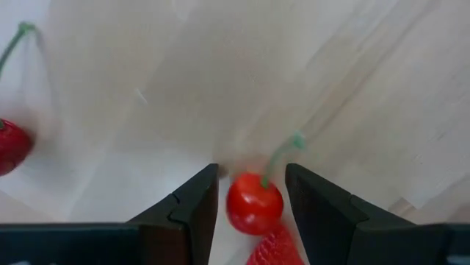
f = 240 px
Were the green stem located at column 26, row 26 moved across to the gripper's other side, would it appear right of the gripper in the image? Yes.
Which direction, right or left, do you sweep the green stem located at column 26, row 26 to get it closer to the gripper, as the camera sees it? Right.
